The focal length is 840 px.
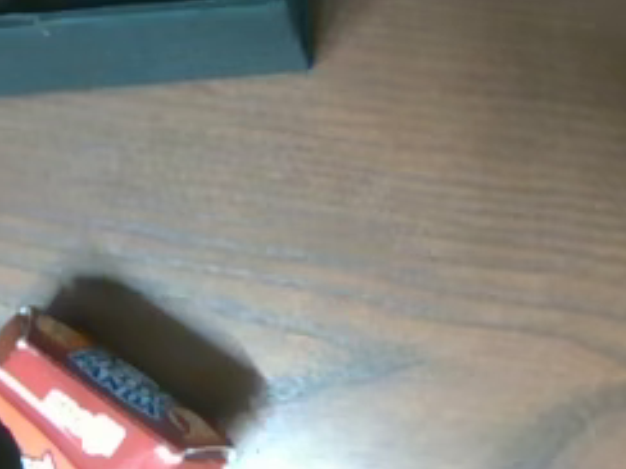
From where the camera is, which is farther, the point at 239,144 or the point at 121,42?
the point at 239,144

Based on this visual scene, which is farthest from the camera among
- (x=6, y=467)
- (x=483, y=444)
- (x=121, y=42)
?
(x=483, y=444)

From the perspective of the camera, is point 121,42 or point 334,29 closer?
point 121,42

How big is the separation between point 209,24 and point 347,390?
12.8 cm

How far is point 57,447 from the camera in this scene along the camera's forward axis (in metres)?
0.242

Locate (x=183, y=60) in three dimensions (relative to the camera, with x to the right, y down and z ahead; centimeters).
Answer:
(-3.8, -5.3, 25.6)

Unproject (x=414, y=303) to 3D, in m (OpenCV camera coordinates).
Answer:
(0.035, 0.023, 0.279)

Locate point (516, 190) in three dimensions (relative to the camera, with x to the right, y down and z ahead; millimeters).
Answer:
(70, -15, 277)

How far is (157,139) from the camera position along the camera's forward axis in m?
0.287

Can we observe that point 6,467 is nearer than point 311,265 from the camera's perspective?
Yes

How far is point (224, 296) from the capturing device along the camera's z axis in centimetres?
28.4

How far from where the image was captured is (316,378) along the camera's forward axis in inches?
11.04

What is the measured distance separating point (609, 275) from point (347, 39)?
4.74 inches

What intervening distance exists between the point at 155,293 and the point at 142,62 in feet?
0.252

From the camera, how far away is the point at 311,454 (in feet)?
0.917

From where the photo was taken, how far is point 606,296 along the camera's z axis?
0.897ft

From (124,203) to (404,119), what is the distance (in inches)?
3.84

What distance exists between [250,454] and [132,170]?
0.334 feet

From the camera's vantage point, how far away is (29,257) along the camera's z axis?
0.289 m

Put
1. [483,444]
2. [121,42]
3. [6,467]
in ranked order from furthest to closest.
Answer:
[483,444] → [121,42] → [6,467]

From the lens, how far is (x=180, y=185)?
0.939 ft

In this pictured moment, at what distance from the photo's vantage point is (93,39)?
0.227 metres

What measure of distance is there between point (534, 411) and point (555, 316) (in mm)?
32
